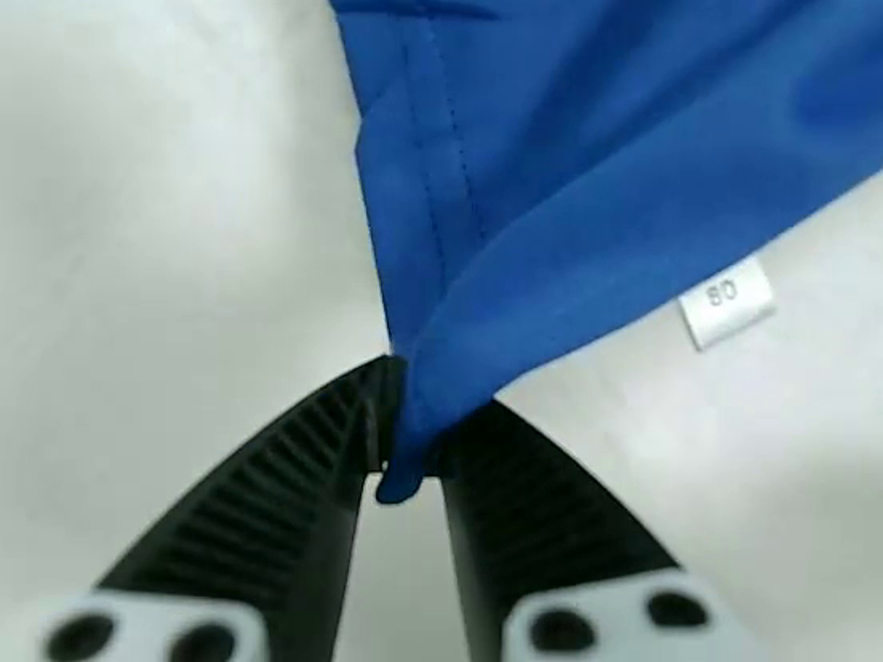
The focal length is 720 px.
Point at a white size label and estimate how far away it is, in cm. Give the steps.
Pixel: (728, 299)
Opposite edges: (687, 325), (768, 280)
Size in pixels = sqrt((768 - 687)^2 + (325 - 280)^2) = 93 px
Real size ≈ 2.1 cm
Distance = focal length * real size / size in pixels = 720 * 2.1 / 93 = 16.3 cm
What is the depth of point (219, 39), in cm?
17.6
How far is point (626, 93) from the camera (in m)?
0.157
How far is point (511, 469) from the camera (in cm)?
10.5
